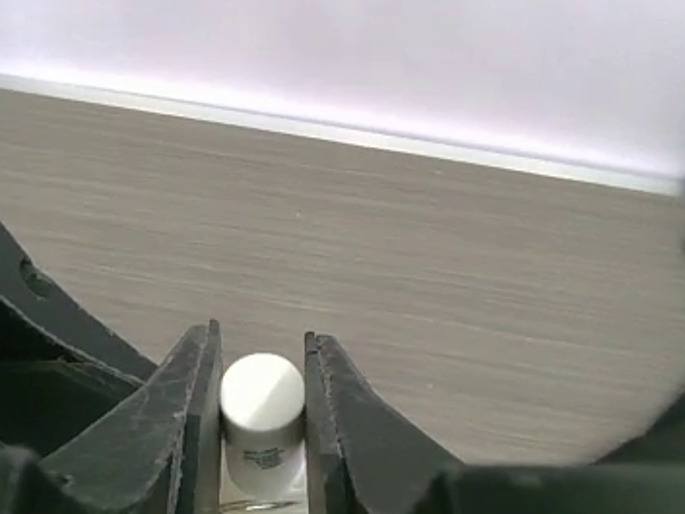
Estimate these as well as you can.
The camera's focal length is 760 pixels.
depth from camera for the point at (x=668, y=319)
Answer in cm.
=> 73.5
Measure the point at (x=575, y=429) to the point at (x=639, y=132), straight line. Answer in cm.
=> 32.9
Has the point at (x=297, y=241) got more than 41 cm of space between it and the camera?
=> Yep
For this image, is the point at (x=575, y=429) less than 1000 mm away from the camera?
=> Yep
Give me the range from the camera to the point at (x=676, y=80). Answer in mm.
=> 751
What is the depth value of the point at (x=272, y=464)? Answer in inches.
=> 5.5
